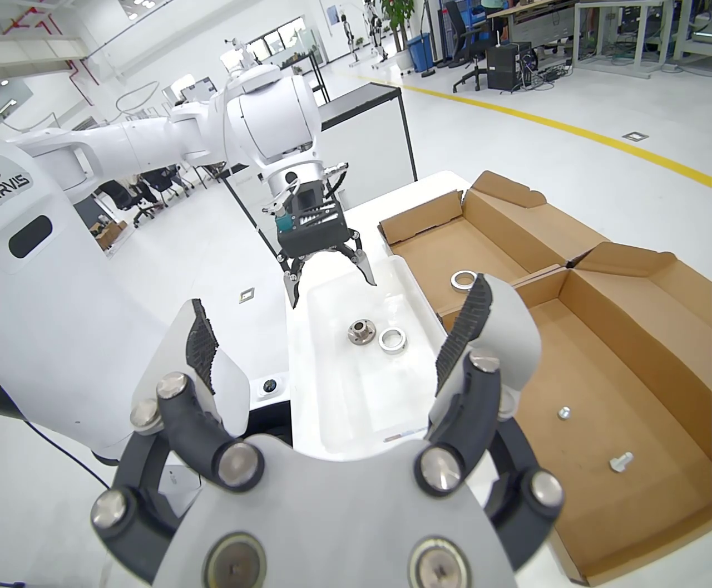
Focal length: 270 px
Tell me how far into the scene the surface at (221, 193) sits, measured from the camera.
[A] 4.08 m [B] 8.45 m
[A]
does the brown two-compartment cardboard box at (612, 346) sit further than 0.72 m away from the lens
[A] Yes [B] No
[B]
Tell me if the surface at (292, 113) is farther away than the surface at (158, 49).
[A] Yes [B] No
[B]
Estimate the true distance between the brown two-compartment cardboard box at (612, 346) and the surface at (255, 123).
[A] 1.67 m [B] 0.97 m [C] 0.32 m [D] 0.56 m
[D]
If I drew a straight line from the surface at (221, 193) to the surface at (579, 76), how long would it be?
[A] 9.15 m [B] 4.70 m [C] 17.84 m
[B]
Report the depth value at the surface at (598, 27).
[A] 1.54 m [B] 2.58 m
[B]
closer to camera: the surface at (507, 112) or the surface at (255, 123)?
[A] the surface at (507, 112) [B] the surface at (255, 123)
[B]
